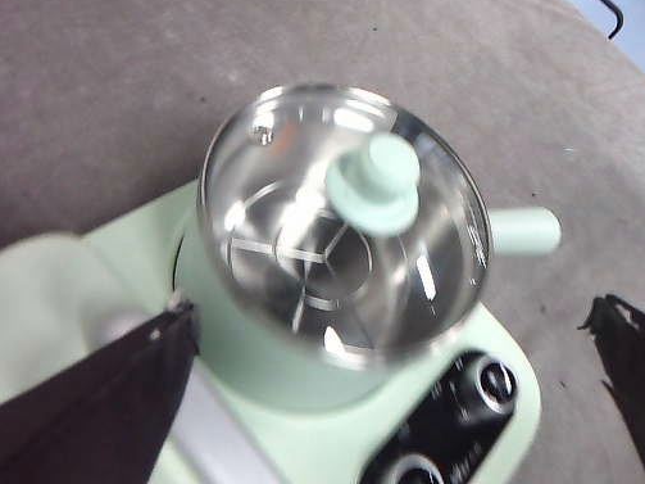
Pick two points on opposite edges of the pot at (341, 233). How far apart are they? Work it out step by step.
Actual span ≈ 14.8 cm
Opposite edges: (229, 121), (432, 348)
Apparent span = √((432 - 229)² + (348 - 121)²) = 305 px
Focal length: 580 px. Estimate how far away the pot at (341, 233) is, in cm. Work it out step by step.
Depth = focal length × actual span / apparent span = 580 × 14.8 / 305 = 28.1 cm
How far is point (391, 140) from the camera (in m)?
0.277
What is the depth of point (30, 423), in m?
0.078
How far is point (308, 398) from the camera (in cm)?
29.8
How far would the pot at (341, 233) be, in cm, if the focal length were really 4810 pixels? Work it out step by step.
Depth = focal length × actual span / apparent span = 4810 × 14.8 / 305 = 233.4 cm
